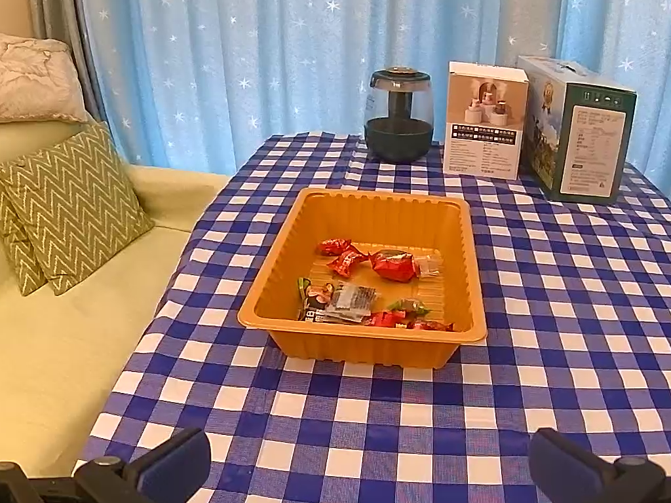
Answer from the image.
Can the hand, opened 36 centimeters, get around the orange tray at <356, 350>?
Yes
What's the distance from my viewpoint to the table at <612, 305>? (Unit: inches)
21.2 inches
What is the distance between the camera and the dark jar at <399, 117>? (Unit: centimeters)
82.7 centimeters
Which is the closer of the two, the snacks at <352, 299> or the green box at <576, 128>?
The snacks
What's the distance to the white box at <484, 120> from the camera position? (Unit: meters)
0.756 meters
